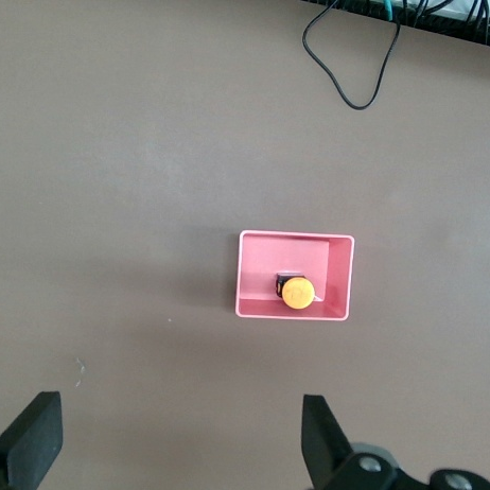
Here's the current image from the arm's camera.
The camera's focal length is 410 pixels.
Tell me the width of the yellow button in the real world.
0.04 metres
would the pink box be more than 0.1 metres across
Yes
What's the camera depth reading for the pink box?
Approximately 0.58 metres.
